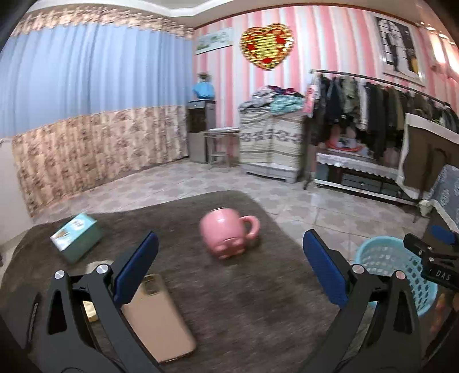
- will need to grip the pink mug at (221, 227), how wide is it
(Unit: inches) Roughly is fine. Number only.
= 4
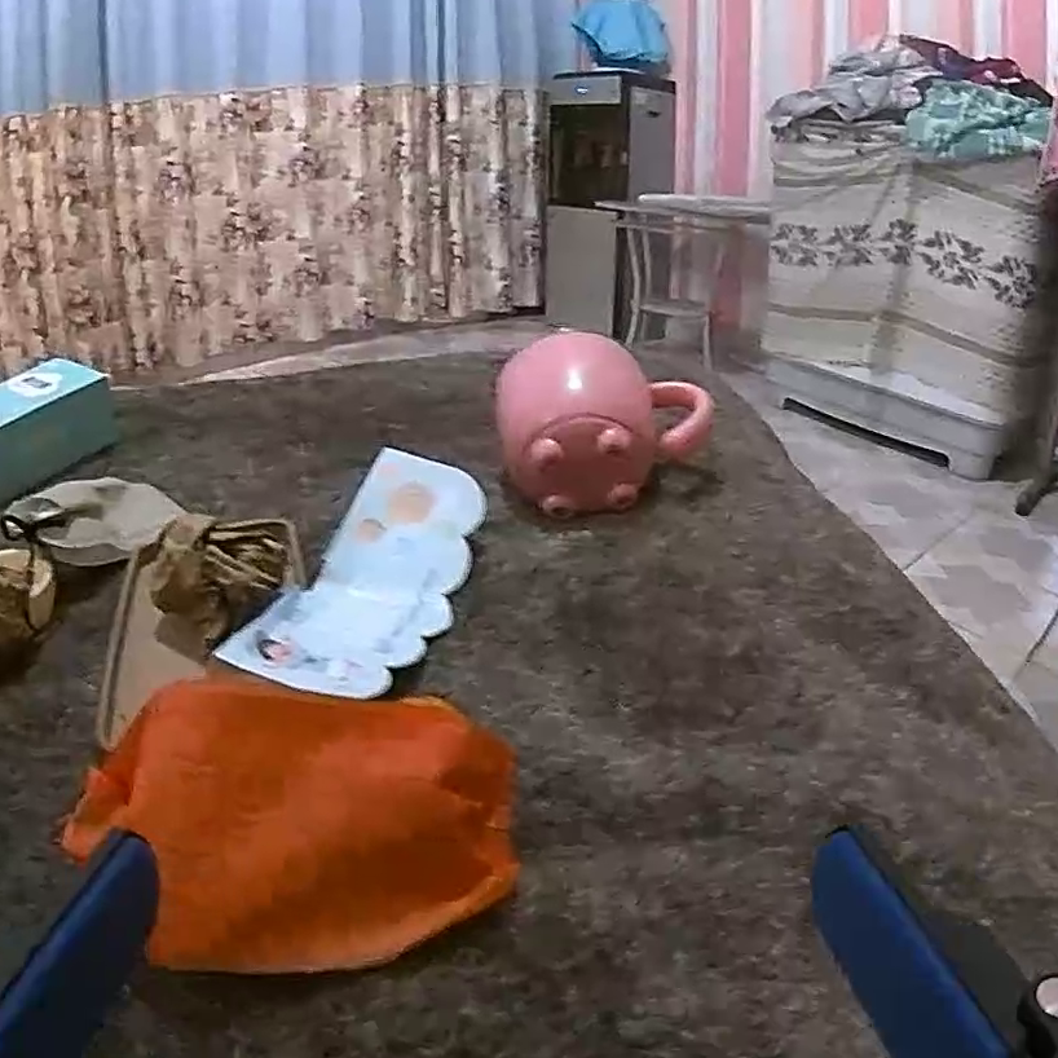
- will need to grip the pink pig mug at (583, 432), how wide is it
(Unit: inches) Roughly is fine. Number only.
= 4
